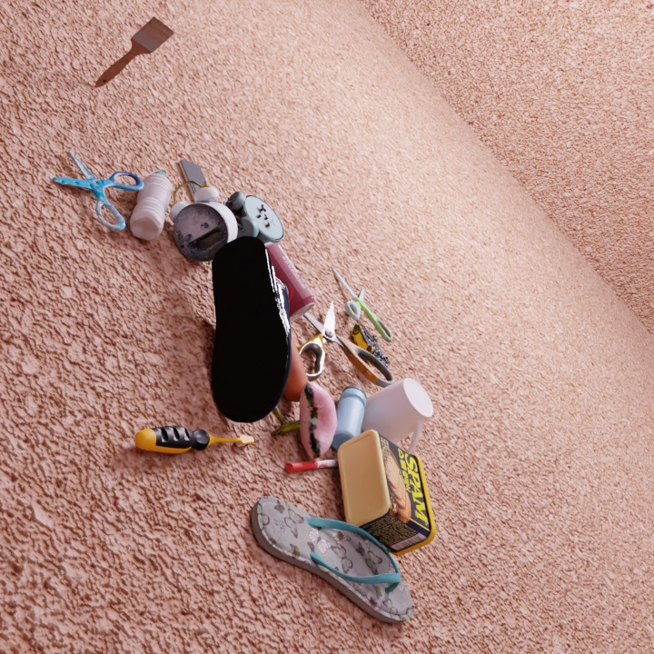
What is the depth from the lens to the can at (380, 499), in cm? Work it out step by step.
Edges: (387, 438), (387, 546)
Physical size across the line of sight ≈ 14.4 cm
Size in the image = 546 − 438 = 108 px
Focal length ≈ 830 px
Depth = focal length × physical size ÷ size in the image = 830 × 14.4 ÷ 108 = 110.7 cm
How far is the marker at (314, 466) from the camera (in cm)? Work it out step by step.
Edges: (284, 468), (338, 462)
Physical size across the line of sight ≈ 7.1 cm
Size in the image = √((338 − 284)² + (468 − 462)²) = 54 px
Depth = focal length × physical size ÷ size in the image = 830 × 7.1 ÷ 54 = 109.1 cm
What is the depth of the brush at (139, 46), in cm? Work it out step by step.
Edges: (95, 85), (164, 24)
Physical size across the line of sight ≈ 13.5 cm
Size in the image = √((164 − 95)² + (85 − 24)²) = 92 px
Depth = focal length × physical size ÷ size in the image = 830 × 13.5 ÷ 92 = 121.8 cm
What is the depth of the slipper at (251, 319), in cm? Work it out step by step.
Edges: (251, 237), (251, 423)
Physical size across the line of sight ≈ 24.2 cm
Size in the image = 423 − 237 = 186 px
Depth = focal length × physical size ÷ size in the image = 830 × 24.2 ÷ 186 = 108.0 cm
